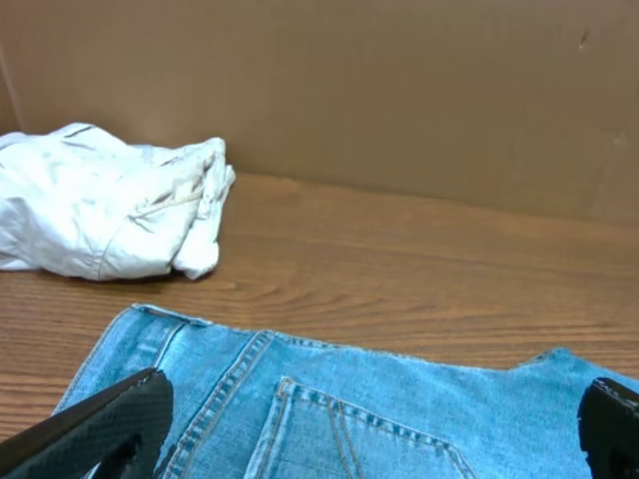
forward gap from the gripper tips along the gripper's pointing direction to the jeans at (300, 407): 127 mm.
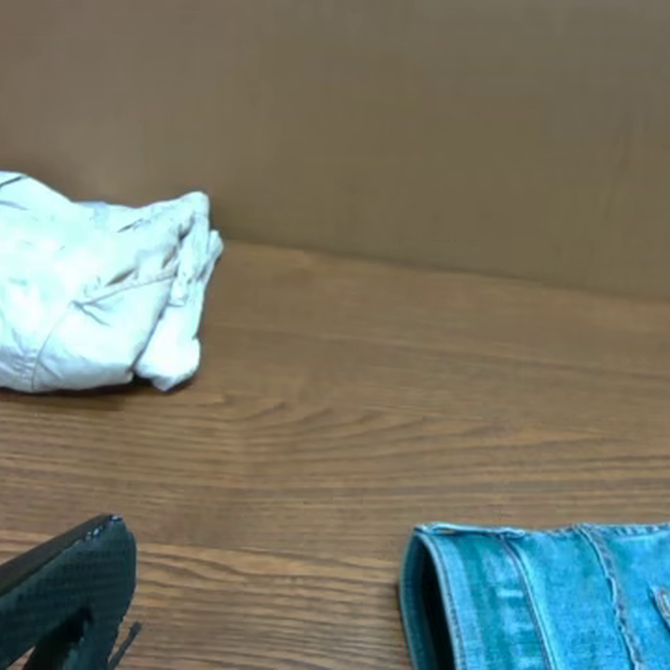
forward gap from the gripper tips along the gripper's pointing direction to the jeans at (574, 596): 109 mm.
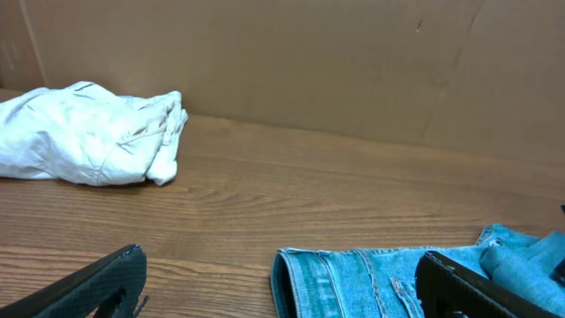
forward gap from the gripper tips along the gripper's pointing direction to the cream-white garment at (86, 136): 266 mm.
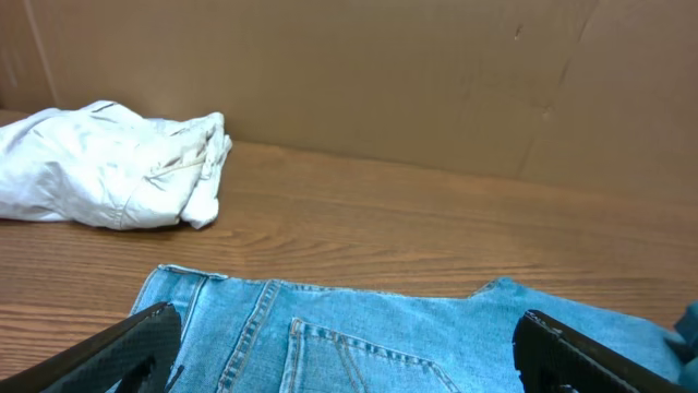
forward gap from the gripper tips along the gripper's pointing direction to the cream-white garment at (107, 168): 265 mm.
